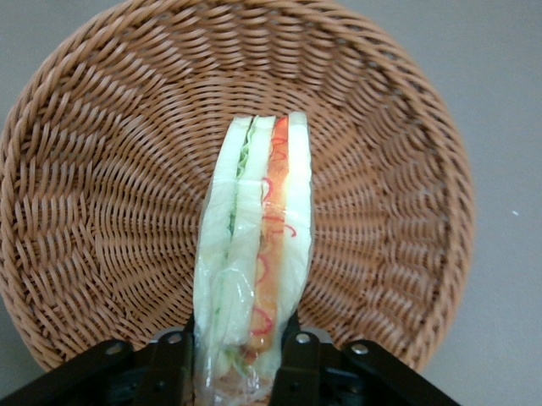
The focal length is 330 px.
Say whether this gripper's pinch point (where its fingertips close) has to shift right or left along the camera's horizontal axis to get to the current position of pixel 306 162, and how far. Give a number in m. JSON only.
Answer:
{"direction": "right", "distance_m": 0.028}

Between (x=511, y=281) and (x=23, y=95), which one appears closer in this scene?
(x=23, y=95)

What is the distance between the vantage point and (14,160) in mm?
195

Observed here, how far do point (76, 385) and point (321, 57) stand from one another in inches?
7.91

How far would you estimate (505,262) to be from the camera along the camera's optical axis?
0.846 ft

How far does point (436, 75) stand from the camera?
0.794 ft

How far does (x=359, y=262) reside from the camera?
0.790 feet

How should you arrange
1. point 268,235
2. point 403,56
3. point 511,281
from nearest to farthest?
point 268,235, point 403,56, point 511,281

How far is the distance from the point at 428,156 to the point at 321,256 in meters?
0.099

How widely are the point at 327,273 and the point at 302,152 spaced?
0.368 feet

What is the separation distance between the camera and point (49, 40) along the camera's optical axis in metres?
0.238

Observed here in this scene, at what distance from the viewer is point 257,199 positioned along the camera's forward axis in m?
0.148

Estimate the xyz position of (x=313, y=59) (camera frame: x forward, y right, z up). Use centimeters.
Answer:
(20.8, 2.6, 9.4)

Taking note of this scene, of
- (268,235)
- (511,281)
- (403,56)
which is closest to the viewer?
(268,235)

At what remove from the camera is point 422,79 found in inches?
7.37

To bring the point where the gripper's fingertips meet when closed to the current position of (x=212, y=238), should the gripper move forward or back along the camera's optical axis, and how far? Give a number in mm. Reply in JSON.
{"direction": "back", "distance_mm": 21}

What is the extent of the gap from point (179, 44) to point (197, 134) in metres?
0.058

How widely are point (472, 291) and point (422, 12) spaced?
0.217 metres

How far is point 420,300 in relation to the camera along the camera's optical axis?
0.212 m

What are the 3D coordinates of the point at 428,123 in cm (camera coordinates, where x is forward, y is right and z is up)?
(19.0, 9.0, 4.9)

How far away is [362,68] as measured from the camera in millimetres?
197

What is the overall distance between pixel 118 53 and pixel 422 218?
21.6 cm

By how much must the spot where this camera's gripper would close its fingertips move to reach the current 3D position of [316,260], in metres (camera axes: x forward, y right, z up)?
(0.075, 0.043, 0.013)

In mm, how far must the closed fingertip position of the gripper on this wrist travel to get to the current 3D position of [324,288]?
94

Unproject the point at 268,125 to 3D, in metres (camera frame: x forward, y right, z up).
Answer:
(0.172, -0.003, 0.043)

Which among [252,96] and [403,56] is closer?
[403,56]

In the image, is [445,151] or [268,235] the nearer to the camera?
[268,235]
